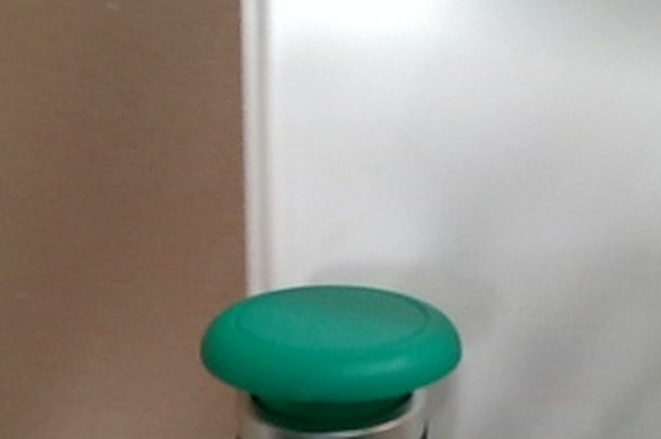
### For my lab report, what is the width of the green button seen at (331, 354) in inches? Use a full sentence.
The green button seen at (331, 354) is approximately 1.5 inches in width.

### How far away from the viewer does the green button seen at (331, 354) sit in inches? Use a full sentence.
The z-distance from the camera to the green button seen at (331, 354) is 4.9 inches.

